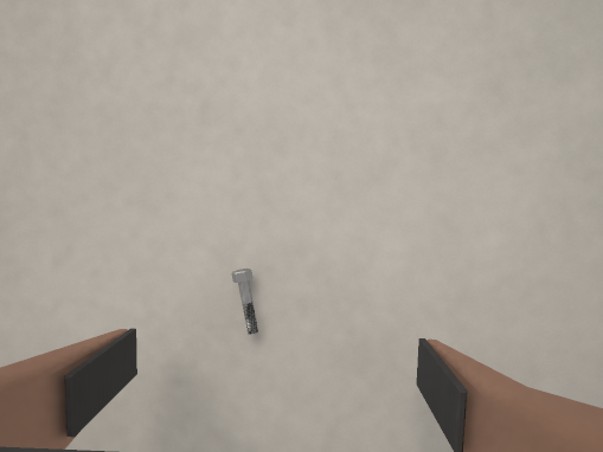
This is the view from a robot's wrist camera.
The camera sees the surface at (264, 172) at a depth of 13.8 centimeters.
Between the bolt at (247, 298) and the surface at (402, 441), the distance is 7.9 centimeters.
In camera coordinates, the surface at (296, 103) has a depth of 13.6 centimeters.
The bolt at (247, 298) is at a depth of 13.6 centimeters.
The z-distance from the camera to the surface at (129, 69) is 13.6 centimeters.
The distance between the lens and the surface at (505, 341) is 14.1 centimeters.
